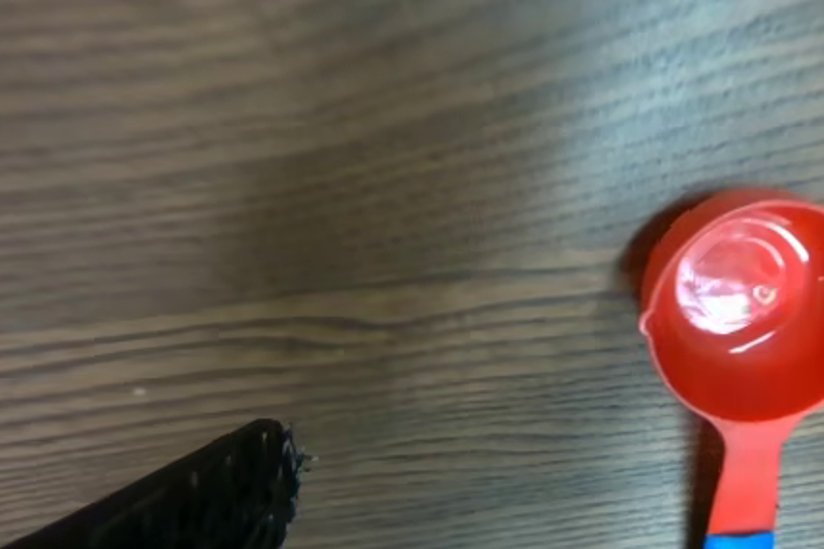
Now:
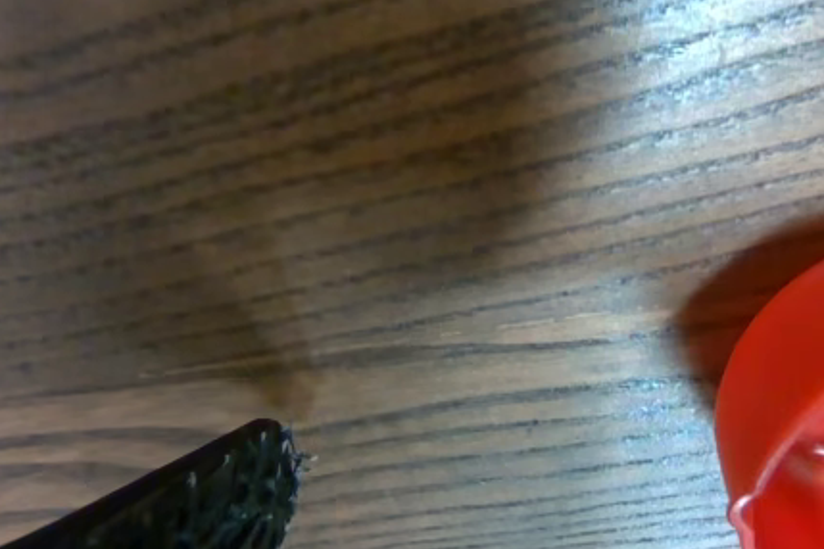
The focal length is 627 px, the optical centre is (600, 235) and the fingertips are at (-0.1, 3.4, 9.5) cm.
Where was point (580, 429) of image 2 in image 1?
[569, 325]
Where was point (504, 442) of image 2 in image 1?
[523, 332]
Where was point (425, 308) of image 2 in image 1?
[481, 246]
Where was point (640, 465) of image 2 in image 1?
[605, 353]
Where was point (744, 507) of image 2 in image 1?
[646, 320]
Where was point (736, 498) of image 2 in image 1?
[642, 315]
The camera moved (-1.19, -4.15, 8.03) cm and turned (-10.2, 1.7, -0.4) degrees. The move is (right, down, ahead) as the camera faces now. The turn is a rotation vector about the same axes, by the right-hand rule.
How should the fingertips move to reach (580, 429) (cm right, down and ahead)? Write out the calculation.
Same point in image 1: (569, 325)
Lens distortion: small
With the camera's turn undone = (569, 325) rotated by (10.2, -1.7, 0.4) degrees = (550, 213)
Parallax in y = 213 - 429 = -216 px
Pixels from centre = 213 - 235 = -22 px
Depth = (focal length × move down - pixels from centre × move ahead) / parallax = (627 × (-4.15) - (-22) × 8.03) / (-216) = (-2602.05 - (-176.66)) / (-216) = -2425.39 / (-216) = 11.2 cm
Right of the camera = (x - centre x) × depth / focal length = (580 - 600) × 11.2 / 627 = -0.4 cm
Down from the camera = (y - centre y) × depth / focal length = (429 - 235) × 11.2 / 627 = 3.5 cm
From the fingertips = (right, down, depth) - fingertips = (-0.4, 3.5, 11.2) - (-0.1, 3.4, 9.5) = (-0.3, 0.1, 1.7) cm
Would closing now pinch that exact spot? maybe
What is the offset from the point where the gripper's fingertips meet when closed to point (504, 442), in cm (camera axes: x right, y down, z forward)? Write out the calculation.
Same point in image 1: (523, 332)
Lens distortion: small
With the camera's turn undone = (523, 332) rotated by (10.2, -1.7, 0.4) degrees = (505, 219)
Parallax in y = 219 - 442 = -223 px
Pixels from centre = 219 - 235 = -16 px
Depth = (focal length × move down - pixels from centre × move ahead) / parallax = (627 × (-4.15) - (-16) × 8.03) / (-223) = (-2602.05 - (-128.48)) / (-223) = -2473.57 / (-223) = 11.1 cm
Right of the camera = (x - centre x) × depth / focal length = (504 - 600) × 11.1 / 627 = -1.7 cm
Down from the camera = (y - centre y) × depth / focal length = (442 - 235) × 11.1 / 627 = 3.7 cm
From the fingertips = (right, down, depth) - fingertips = (-1.7, 3.7, 11.1) - (-0.1, 3.4, 9.5) = (-1.6, 0.3, 1.6) cm
Would closing now pinch that exact spot? maybe
